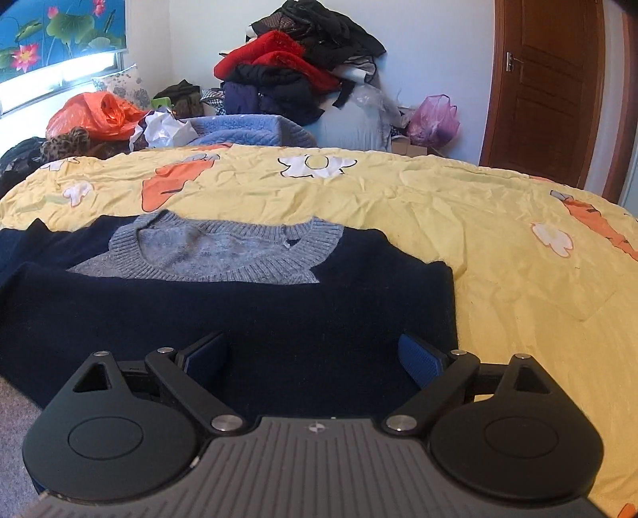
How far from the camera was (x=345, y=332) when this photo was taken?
13.4cm

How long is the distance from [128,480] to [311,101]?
155.3cm

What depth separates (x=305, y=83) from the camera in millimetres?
1259

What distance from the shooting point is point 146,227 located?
24.1 centimetres

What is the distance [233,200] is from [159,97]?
7.627ft

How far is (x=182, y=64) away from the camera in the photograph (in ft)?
6.522

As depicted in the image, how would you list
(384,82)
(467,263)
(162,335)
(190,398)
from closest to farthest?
(190,398) < (162,335) < (467,263) < (384,82)

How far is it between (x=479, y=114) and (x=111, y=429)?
2166mm

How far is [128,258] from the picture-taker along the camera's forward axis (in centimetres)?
20.8

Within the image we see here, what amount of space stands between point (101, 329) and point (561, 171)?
2411 millimetres

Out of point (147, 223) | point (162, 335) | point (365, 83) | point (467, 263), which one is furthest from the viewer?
point (365, 83)

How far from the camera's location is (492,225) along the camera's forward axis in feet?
0.789

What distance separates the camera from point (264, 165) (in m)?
0.358

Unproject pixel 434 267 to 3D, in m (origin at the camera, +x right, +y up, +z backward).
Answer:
(0.078, -0.001, -0.183)

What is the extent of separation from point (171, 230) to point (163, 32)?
283.5 centimetres

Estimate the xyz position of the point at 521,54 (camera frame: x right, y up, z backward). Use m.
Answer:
(1.324, 1.356, -1.169)

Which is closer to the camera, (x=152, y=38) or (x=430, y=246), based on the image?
(x=430, y=246)

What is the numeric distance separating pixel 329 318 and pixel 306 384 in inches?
1.37

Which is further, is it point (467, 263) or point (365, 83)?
point (365, 83)

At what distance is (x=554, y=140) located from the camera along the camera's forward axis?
139.2 centimetres

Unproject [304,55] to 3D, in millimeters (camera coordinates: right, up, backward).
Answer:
(-54, 1093, -1252)

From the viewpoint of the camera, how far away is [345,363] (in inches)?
4.88

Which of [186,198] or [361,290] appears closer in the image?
[361,290]
